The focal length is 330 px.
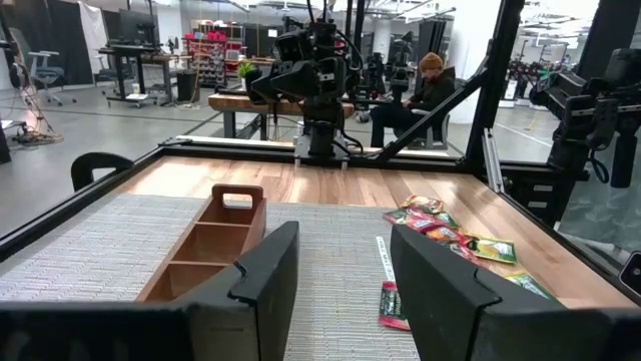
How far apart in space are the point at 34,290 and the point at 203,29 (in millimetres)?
5170

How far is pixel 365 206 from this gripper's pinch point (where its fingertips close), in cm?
46.6

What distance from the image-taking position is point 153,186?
0.583 meters

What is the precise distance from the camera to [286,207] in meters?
0.545

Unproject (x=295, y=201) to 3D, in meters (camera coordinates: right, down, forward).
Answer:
(-0.047, 0.031, 0.569)

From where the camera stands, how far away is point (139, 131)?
398.4 centimetres

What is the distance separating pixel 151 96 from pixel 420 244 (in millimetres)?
5786

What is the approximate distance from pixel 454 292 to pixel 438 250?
0.017 m

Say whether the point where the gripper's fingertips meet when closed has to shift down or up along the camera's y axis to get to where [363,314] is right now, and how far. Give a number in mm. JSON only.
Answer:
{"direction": "down", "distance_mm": 114}

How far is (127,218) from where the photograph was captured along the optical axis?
18.57 inches

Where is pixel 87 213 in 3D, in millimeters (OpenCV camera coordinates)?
(-349, 44, 476)

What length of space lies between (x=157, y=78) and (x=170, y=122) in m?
1.319

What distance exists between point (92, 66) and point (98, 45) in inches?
13.52

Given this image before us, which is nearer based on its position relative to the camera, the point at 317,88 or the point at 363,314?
the point at 363,314

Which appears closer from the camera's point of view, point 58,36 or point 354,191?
point 354,191

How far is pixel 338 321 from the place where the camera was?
0.318 metres

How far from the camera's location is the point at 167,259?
31.5cm

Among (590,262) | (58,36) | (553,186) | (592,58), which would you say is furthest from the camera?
(58,36)

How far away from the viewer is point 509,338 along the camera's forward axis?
52 millimetres

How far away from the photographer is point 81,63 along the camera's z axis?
489.6 cm

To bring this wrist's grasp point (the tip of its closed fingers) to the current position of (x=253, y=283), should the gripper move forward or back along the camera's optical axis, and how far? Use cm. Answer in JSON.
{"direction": "back", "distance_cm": 4.5}

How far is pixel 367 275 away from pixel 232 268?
33.9 centimetres

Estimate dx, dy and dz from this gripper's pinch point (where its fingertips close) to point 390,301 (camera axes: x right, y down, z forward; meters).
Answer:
(0.062, 0.107, 0.237)

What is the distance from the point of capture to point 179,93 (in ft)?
16.352

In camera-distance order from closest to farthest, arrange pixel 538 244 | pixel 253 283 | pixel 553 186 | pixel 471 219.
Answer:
pixel 253 283 < pixel 538 244 < pixel 471 219 < pixel 553 186

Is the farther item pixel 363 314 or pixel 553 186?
pixel 553 186

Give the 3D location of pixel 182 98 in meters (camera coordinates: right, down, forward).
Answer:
(-2.224, -1.341, 5.120)
